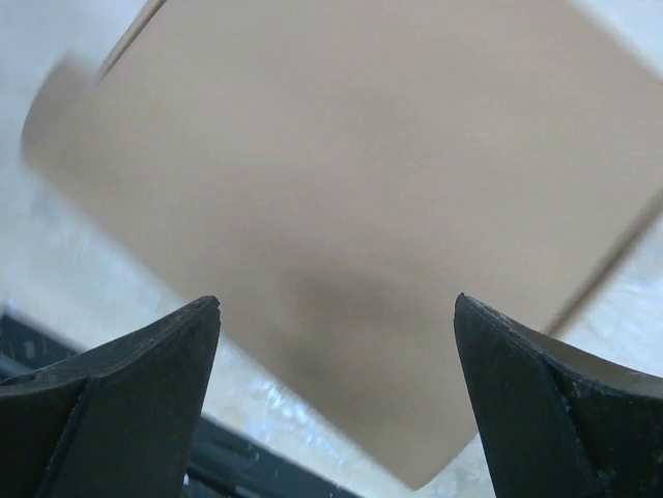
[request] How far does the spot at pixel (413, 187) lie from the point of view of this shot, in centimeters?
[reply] ~20.4cm
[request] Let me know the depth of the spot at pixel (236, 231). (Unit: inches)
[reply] ~8.0in
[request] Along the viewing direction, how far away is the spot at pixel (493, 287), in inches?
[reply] ~8.1in
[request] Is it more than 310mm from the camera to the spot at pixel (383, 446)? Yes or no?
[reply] no
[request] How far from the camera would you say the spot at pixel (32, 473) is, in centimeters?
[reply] ~6.1cm
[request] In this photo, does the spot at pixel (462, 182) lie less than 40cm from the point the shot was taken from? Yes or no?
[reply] yes
